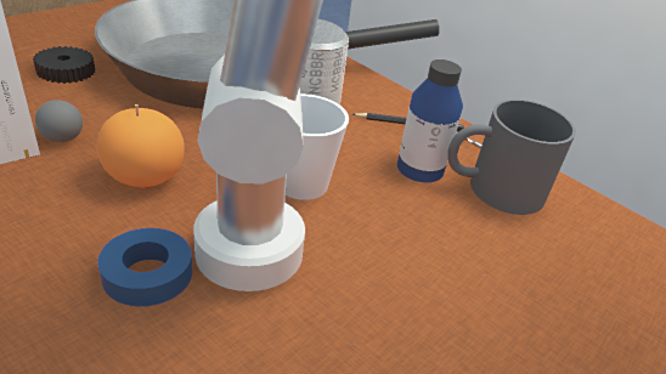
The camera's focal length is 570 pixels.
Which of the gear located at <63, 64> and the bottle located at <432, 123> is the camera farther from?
the gear

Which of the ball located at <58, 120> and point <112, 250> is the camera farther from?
the ball located at <58, 120>

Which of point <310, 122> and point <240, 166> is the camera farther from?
point <310, 122>

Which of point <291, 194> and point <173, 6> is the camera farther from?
point <173, 6>

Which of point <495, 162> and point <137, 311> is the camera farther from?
point <495, 162>

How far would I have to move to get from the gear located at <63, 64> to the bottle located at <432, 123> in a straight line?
40.3 cm

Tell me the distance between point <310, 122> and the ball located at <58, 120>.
22.4 cm

